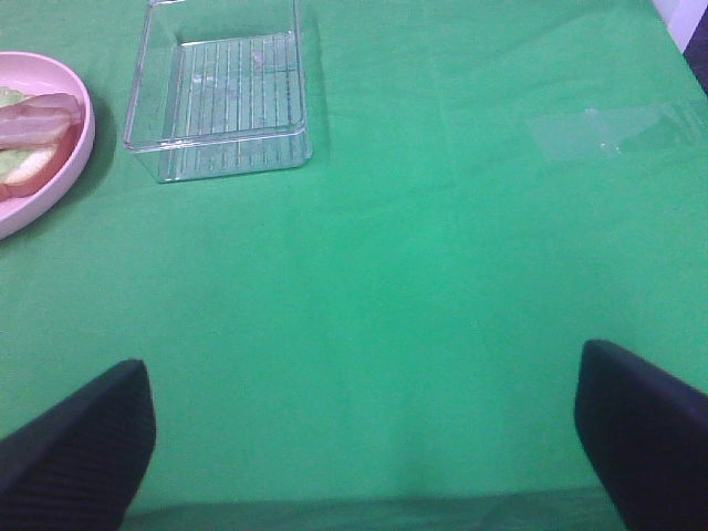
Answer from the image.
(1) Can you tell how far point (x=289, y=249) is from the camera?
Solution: Approximately 38.5 cm.
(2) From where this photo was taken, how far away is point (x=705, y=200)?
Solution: Approximately 38.5 cm.
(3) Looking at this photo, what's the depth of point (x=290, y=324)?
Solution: Approximately 35.4 cm.
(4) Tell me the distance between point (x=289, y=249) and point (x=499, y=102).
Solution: Approximately 21.2 cm.
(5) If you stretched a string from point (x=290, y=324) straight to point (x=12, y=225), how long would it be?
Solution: Approximately 21.1 cm.
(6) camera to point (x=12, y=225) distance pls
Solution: Approximately 39.0 cm.
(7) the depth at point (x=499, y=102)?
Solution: Approximately 45.1 cm.
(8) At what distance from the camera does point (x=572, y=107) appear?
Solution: Approximately 44.1 cm.
